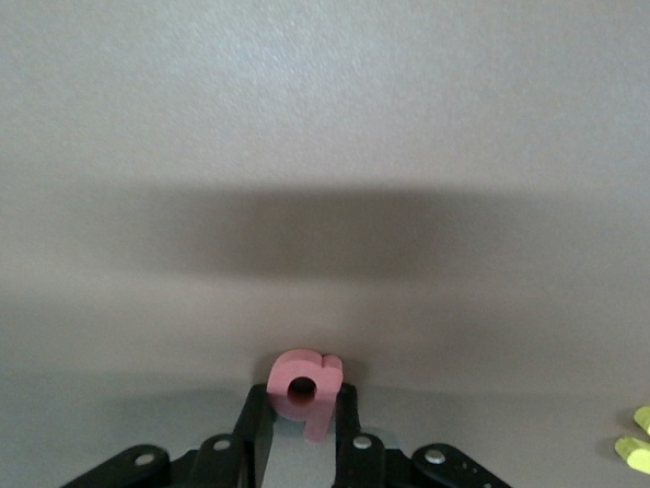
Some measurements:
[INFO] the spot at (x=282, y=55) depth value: 12.7 cm
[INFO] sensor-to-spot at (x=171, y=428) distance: 15.8 cm
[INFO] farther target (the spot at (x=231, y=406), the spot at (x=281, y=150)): the spot at (x=231, y=406)
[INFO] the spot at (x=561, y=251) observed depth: 14.2 cm
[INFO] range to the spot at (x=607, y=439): 16.1 cm
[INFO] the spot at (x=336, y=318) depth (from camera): 14.7 cm
